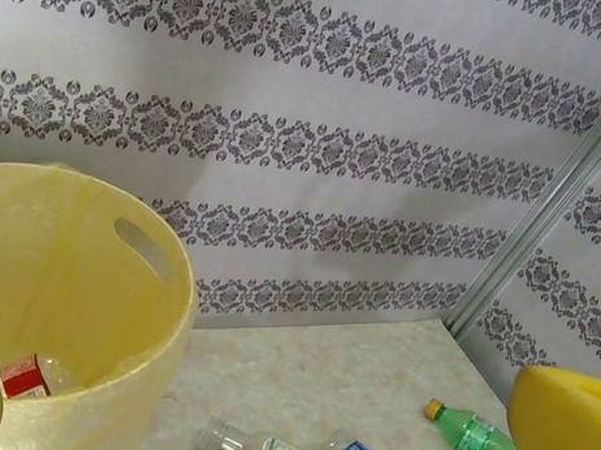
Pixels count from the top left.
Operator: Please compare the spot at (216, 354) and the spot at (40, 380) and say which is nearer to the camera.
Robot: the spot at (40, 380)
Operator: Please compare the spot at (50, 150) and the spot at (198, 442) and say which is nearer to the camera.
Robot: the spot at (50, 150)
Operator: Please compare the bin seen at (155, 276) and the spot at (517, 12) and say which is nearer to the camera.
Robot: the bin seen at (155, 276)
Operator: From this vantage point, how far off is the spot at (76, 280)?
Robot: approximately 54.6 cm
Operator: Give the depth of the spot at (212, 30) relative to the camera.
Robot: approximately 50.6 cm
